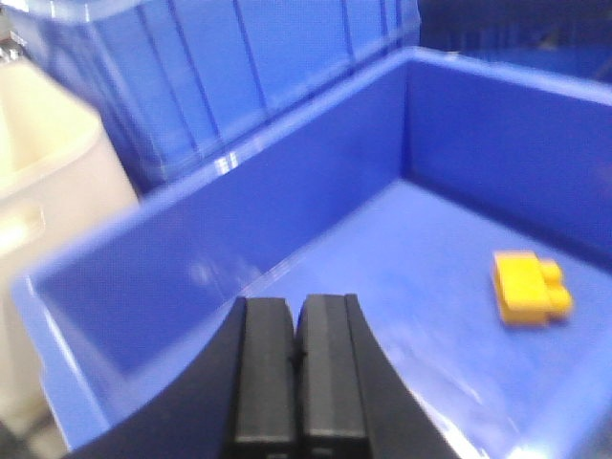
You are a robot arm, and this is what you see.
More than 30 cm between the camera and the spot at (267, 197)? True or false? True
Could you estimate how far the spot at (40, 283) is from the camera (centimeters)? Approx. 37.3 cm
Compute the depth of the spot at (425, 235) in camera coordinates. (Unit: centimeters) Approx. 54.4 cm
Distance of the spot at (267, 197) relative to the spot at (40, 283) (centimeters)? Approx. 21.5 cm
